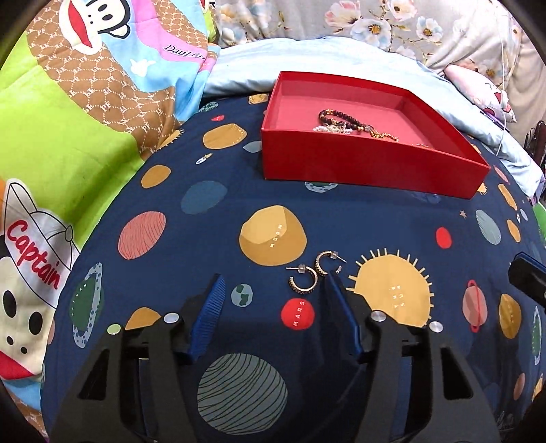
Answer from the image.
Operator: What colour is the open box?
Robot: The open box is red.
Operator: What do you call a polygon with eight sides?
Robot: A polygon with eight sides is called an octagon.
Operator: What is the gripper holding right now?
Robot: Nothing, its jaws are open.
Operator: Can you tell me which is farther away, point (x=419, y=270) or point (x=151, y=161)?
Robot: Point (x=151, y=161)
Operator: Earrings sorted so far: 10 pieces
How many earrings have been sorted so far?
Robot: 10 pieces
Operator: Is the camera more than 20 cm away from point (x=145, y=373)? Yes or no?
Robot: No
Operator: How far off is the red tray @ (x=341, y=167) from whoever took this picture (centimeters)?
Robot: 15.9 cm
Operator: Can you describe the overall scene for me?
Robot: An open box sits on a dark blue surface covered in colourful spots, with some beaded jewellery inside it. Two small ring-shaped pieces lie on the surface in front of the box, near the black gripper. Bright cartoon-patterned fabric is on the left, and pale floral fabric is in the background.
